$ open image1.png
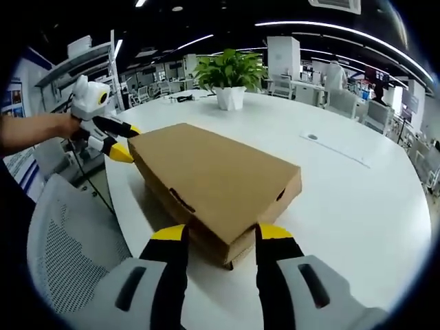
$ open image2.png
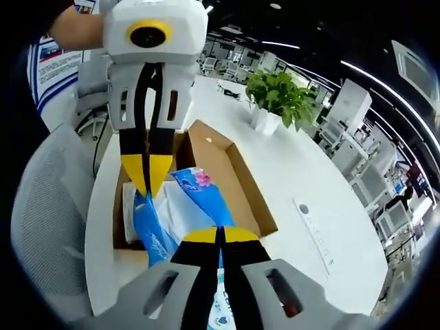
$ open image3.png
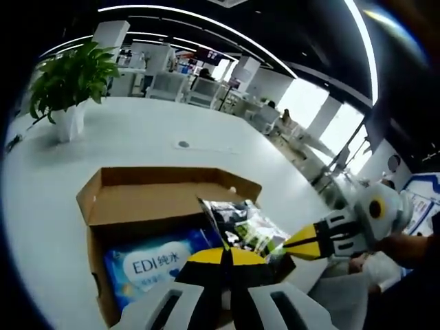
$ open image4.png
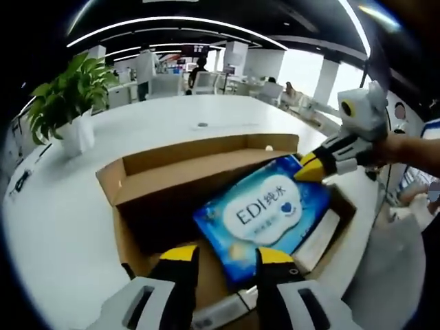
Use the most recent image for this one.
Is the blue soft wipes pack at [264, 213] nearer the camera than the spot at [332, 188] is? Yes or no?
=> Yes.
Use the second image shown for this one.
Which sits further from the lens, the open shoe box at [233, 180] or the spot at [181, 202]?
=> The open shoe box at [233, 180].
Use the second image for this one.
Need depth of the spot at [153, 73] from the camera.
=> 4.3 in.
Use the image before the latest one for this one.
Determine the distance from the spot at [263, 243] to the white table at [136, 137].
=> 19.6 in.
